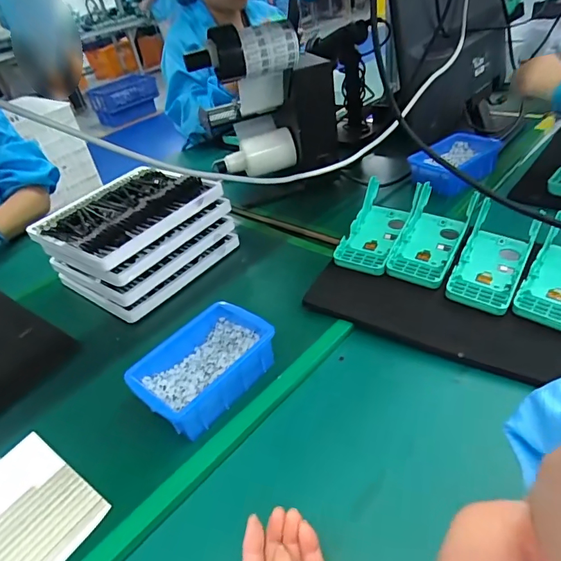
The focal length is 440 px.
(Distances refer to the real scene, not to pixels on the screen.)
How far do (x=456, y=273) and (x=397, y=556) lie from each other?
1.107 ft

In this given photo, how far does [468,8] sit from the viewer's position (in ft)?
2.407

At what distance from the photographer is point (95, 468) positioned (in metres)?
0.437

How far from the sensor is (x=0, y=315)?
0.644 meters

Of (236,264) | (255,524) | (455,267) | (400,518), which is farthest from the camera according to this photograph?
(236,264)

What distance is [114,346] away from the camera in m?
0.583

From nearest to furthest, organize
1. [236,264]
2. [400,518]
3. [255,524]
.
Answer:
[255,524]
[400,518]
[236,264]

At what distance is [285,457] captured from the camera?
0.429 m

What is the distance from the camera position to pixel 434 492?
0.402 metres

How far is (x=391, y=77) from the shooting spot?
110.3 centimetres

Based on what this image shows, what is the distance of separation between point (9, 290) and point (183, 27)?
2.549 feet

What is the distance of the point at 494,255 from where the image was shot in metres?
0.601

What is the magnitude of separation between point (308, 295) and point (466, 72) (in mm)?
533

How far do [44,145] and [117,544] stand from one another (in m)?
1.647

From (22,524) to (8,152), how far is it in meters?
0.813

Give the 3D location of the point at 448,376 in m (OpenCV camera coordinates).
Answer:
(0.189, 0.108, 0.494)

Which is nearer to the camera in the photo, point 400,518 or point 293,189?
point 400,518

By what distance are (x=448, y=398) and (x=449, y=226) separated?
0.276 m

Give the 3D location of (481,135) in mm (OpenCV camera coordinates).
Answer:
(374, -271, 818)

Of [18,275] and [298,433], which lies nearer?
[298,433]

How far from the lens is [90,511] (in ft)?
1.326

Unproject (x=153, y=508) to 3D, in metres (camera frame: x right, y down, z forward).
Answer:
(-0.116, 0.209, 0.402)

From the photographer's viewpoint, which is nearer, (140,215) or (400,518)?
(400,518)
